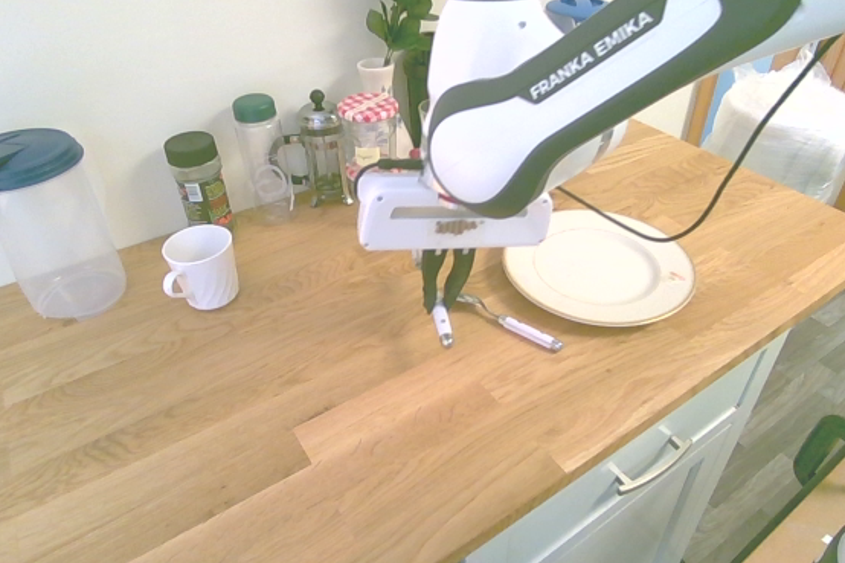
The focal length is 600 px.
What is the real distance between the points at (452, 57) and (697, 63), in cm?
22.0
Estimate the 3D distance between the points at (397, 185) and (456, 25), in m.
0.158
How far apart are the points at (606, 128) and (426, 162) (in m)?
0.226
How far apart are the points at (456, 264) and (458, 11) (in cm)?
26.6
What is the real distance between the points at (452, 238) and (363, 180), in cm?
11.0
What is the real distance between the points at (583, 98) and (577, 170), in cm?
10.6
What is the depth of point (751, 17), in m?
0.290
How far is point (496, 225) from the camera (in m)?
0.611
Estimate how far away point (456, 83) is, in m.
0.490
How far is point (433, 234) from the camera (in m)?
0.604
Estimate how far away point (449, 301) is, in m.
0.676
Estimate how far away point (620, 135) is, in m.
0.475
